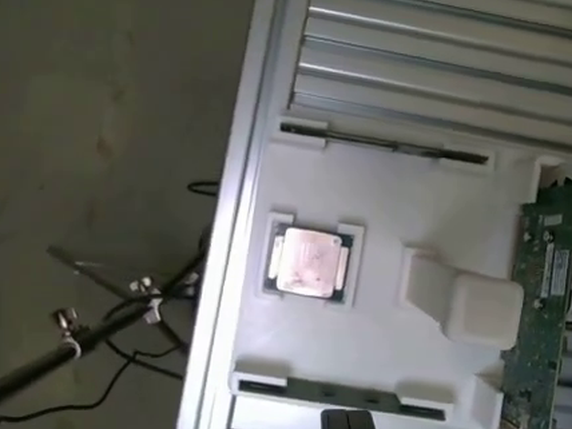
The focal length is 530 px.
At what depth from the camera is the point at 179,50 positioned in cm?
123.9

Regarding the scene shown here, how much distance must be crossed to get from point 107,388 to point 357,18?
110.8cm

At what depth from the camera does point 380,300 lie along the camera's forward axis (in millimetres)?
353

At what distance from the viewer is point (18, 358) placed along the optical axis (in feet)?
4.06

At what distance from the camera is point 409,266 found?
348 mm

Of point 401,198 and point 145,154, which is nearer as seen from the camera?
point 401,198

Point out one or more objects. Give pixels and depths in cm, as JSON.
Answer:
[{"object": "dark-green ram stick", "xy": [541, 301], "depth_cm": 29.8}, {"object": "white moulded tray", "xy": [416, 199], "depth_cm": 35.4}, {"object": "square silver chip", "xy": [309, 259], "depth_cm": 34.3}]

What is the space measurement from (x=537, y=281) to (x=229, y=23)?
108.0 cm

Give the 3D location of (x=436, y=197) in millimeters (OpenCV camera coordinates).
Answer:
(102, -12, 354)

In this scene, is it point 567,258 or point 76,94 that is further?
point 76,94

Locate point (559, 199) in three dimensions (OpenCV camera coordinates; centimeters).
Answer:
(16.0, -0.9, 30.1)

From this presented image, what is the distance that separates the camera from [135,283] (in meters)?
0.84

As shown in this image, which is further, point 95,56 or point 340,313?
point 95,56

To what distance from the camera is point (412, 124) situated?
0.37m

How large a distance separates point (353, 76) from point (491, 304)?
208 millimetres

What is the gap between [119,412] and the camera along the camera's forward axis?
47.89 inches

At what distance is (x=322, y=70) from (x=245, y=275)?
0.499 ft

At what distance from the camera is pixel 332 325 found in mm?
354
